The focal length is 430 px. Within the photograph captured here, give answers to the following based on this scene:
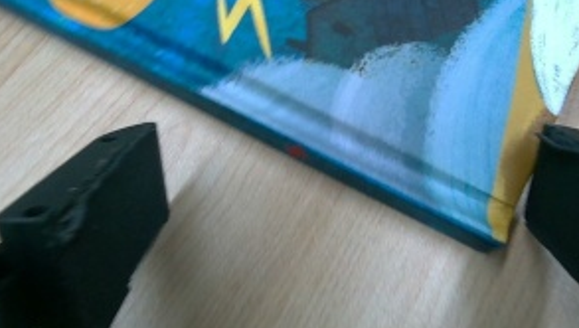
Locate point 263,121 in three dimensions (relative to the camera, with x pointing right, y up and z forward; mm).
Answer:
(-5, 9, 95)

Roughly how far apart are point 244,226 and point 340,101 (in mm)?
36

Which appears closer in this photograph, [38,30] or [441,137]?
[441,137]

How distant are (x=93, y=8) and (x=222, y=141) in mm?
49

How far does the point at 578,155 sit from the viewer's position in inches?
2.78

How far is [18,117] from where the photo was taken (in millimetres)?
112

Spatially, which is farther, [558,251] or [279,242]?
[279,242]

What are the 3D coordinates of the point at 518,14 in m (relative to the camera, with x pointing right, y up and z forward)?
(0.053, 0.034, 0.094)

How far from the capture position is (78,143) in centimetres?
10.9

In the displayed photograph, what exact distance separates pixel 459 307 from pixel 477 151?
34 mm

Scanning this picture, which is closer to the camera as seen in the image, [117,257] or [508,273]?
[117,257]

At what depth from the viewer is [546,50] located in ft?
0.302

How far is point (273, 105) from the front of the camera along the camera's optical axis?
0.308 ft

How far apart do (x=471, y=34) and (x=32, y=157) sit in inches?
4.23

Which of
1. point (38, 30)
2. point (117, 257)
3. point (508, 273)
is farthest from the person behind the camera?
point (38, 30)

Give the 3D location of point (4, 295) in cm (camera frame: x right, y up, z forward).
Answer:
(-3.6, -1.7, 5.7)

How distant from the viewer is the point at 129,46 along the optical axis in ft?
0.375

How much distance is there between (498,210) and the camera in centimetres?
8.8

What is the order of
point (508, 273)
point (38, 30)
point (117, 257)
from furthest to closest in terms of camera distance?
point (38, 30)
point (508, 273)
point (117, 257)

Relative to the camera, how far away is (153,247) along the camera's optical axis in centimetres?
9.8

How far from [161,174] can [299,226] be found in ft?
0.108

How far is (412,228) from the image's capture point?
9.9 centimetres
